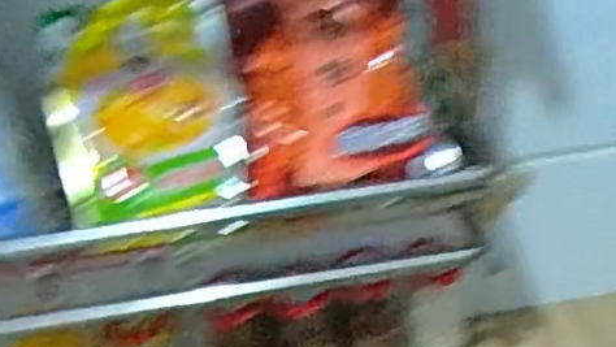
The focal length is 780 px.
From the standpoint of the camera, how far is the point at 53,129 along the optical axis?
579mm

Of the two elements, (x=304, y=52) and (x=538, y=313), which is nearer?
(x=304, y=52)

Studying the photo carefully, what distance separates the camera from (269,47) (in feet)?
1.883

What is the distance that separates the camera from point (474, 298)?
2.393 ft

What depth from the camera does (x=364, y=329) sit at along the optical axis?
743mm

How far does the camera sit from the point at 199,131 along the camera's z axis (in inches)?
22.93

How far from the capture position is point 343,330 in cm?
74.3

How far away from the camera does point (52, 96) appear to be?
1.919 ft

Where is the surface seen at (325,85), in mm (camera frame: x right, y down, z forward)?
(13, -65, 578)

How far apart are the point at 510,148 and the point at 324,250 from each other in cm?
19.4

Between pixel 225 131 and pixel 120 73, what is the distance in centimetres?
8.8

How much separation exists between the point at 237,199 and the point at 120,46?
0.142 metres

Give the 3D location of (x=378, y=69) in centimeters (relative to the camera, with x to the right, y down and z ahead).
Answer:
(5.1, -7.4, 55.7)

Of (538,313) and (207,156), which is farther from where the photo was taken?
(538,313)

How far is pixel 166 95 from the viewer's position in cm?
58.2

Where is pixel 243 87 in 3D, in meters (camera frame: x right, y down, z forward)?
(-0.047, -0.063, 0.579)

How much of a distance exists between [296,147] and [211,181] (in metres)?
0.067

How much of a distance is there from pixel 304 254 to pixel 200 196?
0.174 meters

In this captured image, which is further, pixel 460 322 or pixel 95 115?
pixel 460 322

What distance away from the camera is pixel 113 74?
583 mm

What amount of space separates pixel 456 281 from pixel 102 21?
0.384 m
